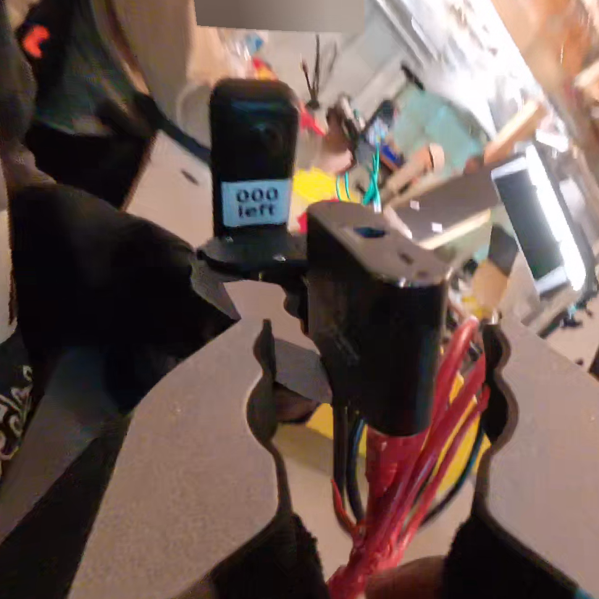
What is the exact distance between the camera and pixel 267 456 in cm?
8.2

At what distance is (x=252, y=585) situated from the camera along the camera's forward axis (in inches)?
2.66

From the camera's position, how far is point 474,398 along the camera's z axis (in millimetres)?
157

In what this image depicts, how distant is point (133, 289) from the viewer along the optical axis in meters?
0.344

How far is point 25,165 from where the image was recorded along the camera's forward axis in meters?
0.371

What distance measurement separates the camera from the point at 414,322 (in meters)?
0.124

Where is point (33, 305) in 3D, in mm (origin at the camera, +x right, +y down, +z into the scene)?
(-155, 9, 339)

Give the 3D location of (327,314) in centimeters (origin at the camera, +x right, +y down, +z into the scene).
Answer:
(1.2, 0.7, 16.7)

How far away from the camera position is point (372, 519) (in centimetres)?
15.8

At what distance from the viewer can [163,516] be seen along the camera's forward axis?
0.074m

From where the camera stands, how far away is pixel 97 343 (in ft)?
1.186
